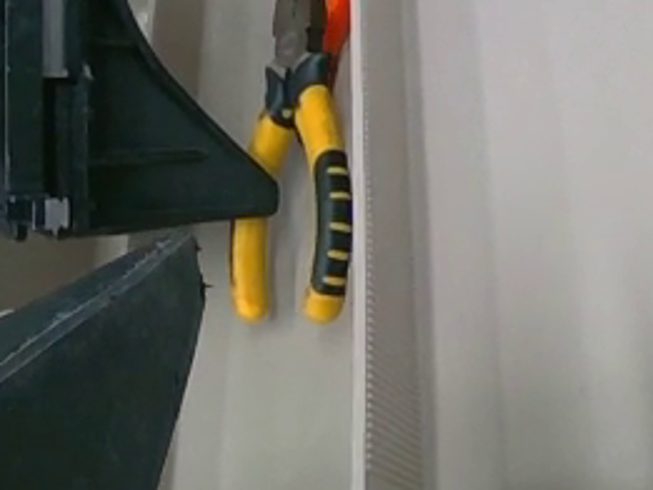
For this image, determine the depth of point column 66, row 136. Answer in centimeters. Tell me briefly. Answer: The distance from the camera to point column 66, row 136 is 31.8 cm.
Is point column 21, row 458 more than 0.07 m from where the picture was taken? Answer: Yes.
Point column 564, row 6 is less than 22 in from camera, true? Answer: Yes.
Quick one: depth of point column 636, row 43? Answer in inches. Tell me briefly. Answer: Point column 636, row 43 is at a depth of 11.9 in.
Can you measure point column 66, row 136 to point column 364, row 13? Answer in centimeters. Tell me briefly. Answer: The Euclidean distance from point column 66, row 136 to point column 364, row 13 measures 9.9 cm.
